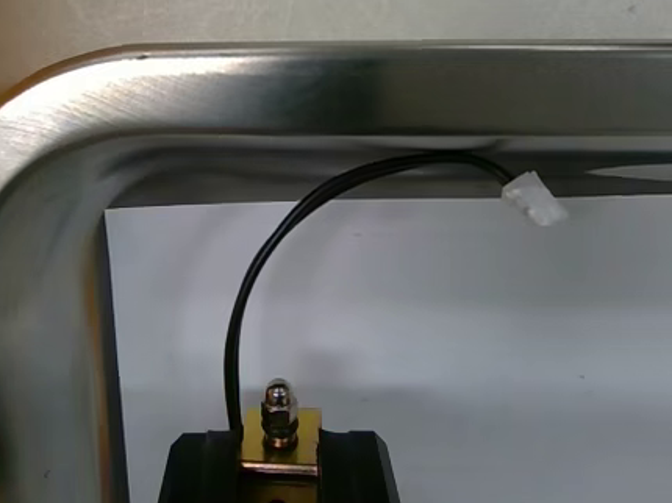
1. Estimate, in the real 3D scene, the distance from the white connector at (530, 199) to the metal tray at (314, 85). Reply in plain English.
The white connector and the metal tray are 54 mm apart.
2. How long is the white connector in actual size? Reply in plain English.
Lengthwise, the white connector comes in at around 11 mm.
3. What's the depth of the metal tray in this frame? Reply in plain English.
The z-distance from the camera to the metal tray is 81 mm.
